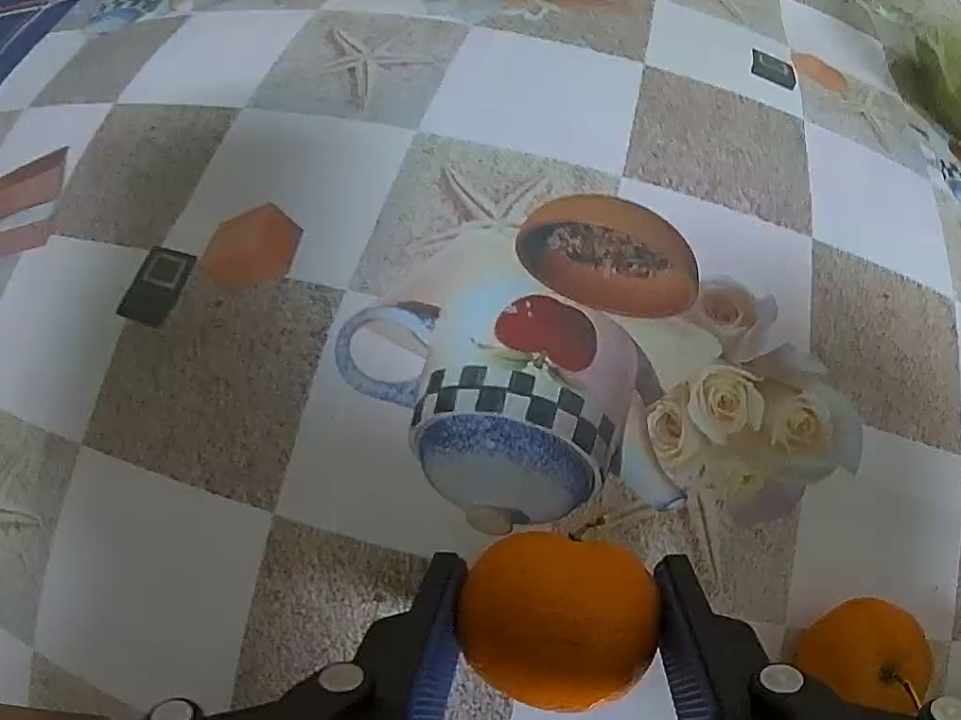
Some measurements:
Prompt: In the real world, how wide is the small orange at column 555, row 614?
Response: My estimate is 0.037 meters.

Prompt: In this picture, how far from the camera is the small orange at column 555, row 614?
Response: Looks like 0.096 meters.

